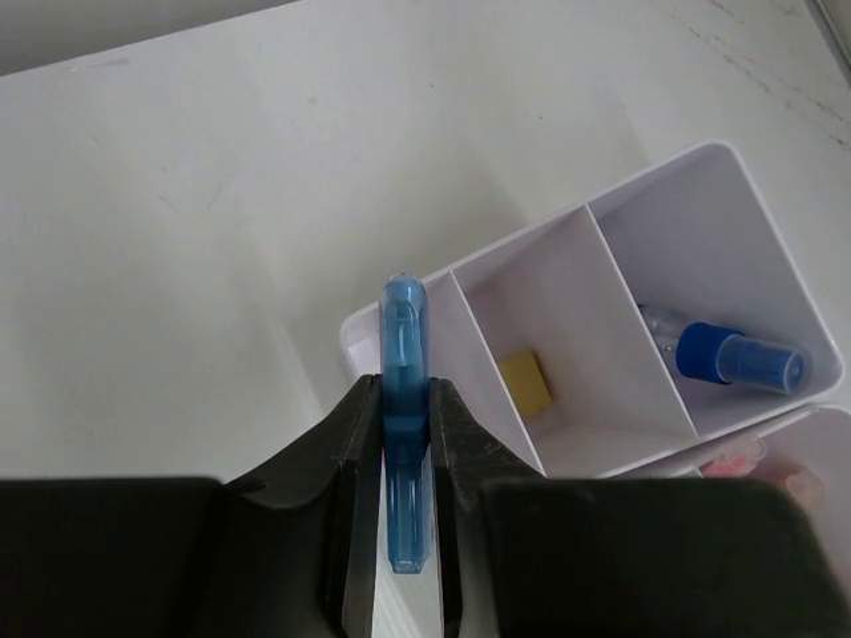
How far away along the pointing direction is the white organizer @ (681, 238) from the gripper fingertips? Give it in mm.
approximately 75 millimeters

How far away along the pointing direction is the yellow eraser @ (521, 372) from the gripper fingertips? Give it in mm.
approximately 73 millimeters

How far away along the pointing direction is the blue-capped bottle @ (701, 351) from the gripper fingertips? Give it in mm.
approximately 36 millimeters

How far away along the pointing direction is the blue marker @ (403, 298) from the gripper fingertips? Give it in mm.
approximately 15 millimeters

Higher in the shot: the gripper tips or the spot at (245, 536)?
the gripper tips

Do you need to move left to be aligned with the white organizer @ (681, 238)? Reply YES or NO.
NO

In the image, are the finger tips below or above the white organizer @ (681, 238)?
below

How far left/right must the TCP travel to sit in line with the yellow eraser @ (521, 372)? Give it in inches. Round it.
right: 2 inches

